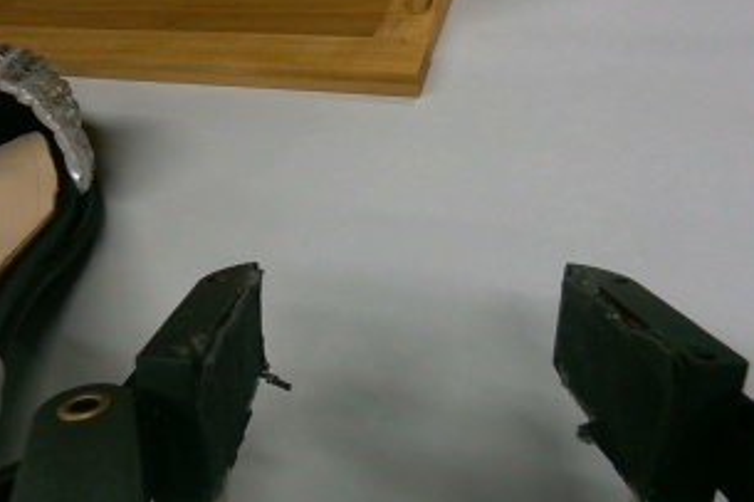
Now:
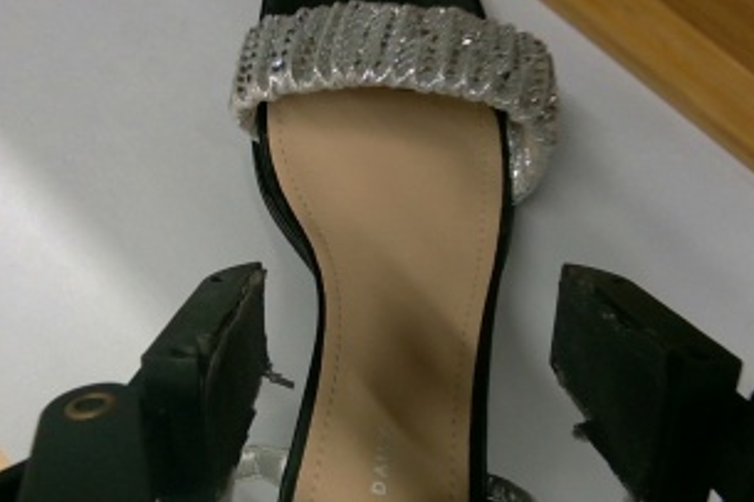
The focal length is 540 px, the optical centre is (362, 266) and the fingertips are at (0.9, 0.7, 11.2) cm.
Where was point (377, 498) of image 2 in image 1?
out of view
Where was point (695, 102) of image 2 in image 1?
[231, 65]
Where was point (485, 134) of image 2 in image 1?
[34, 151]
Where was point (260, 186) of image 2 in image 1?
out of view
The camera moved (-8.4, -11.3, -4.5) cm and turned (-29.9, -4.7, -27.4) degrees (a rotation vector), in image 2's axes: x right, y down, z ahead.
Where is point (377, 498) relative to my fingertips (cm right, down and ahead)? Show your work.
Match in image 1: out of view, so can't triangulate
Depth ≈ 13.2 cm
Right of the camera = (x - centre x) × depth / focal length = (377 - 362) × 13.2 / 540 = 0.4 cm
Down from the camera = (y - centre y) × depth / focal length = (498 - 266) × 13.2 / 540 = 5.7 cm
Offset = (right, down, depth) - fingertips = (0.4, 5.7, 13.2) - (0.9, 0.7, 11.2) = (-0.5, 5.0, 2.0) cm
Between the fingers? no
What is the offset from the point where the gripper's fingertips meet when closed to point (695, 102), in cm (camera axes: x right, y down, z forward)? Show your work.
Match in image 1: (231, 65)
Lens distortion: small
Without the rotation = (231, 65) rotated by (29.9, 4.7, 27.4) degrees = (471, -422)
Shift in y = -422 - 102 = -524 px
Pixels from centre = -422 - 266 = -688 px
Depth = (focal length × move down - pixels from centre × move ahead) / shift = (540 × (-11.3) - (-688) × (-4.5)) / (-524) = (-6102 - 3096) / (-524) = -9198 / (-524) = 17.6 cm
Right of the camera ≈ 11.0 cm
Down from the camera ≈ -5.4 cm
Offset = (right, down, depth) - fingertips = (11.0, -5.4, 17.6) - (0.9, 0.7, 11.2) = (10.1, -6.1, 6.4) cm
Between the fingers? no
